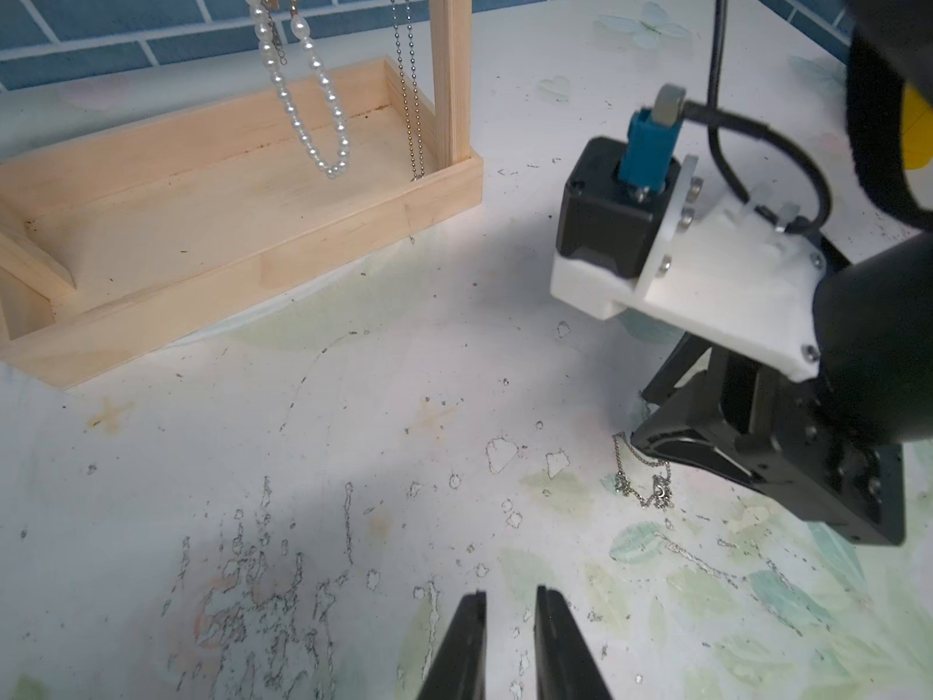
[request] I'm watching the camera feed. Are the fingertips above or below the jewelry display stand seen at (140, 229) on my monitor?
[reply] Below
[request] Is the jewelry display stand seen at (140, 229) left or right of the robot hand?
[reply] Left
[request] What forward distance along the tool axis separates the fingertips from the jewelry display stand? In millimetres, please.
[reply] Approx. 231 mm
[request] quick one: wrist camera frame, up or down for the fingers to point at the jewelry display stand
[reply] Up
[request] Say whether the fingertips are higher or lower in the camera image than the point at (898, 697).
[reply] Higher
